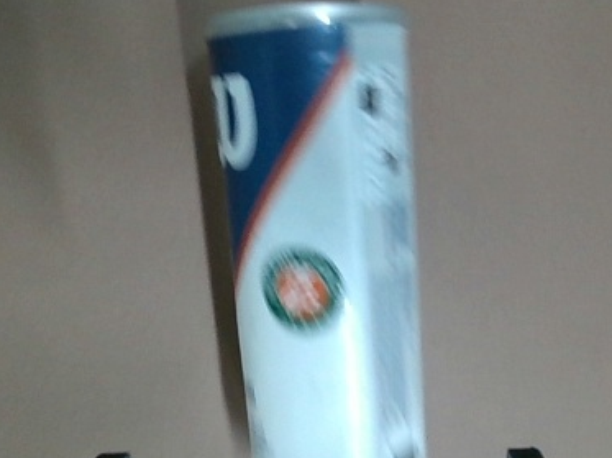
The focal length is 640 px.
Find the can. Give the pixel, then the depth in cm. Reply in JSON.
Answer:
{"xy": [317, 324], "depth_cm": 23.2}

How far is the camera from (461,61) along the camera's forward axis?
27.5 cm

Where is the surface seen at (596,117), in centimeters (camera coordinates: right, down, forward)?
(13.6, -5.2, 28.6)

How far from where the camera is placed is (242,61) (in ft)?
0.726

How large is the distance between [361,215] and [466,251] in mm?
87

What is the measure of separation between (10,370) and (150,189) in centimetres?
9.8

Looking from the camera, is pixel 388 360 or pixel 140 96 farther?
pixel 140 96

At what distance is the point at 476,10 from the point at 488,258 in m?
0.113

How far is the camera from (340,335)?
0.233 m

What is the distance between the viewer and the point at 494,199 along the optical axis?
0.950ft

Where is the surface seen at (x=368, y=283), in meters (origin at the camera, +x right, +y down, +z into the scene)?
(0.023, 0.020, 0.233)

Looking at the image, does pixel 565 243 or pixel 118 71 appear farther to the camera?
pixel 565 243

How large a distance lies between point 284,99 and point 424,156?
0.089 metres

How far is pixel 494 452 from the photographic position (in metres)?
0.322

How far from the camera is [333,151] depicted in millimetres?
221

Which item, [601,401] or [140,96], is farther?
[601,401]

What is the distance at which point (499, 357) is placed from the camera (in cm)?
30.9

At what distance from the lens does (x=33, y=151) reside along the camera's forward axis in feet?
0.878
